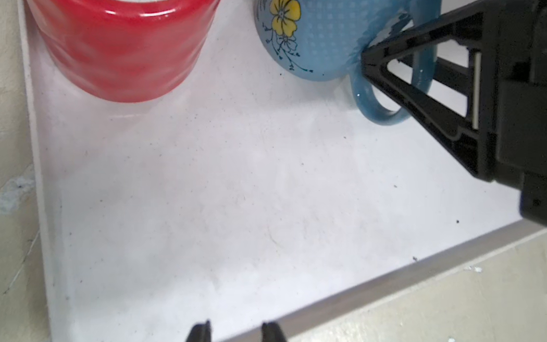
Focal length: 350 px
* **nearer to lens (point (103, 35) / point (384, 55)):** point (103, 35)
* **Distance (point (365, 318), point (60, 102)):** 20.1 cm
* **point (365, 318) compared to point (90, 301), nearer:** point (90, 301)
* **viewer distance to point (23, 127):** 15.9 cm
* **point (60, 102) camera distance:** 16.2 cm
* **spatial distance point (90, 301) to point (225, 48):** 13.8 cm
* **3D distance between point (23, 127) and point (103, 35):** 8.1 cm
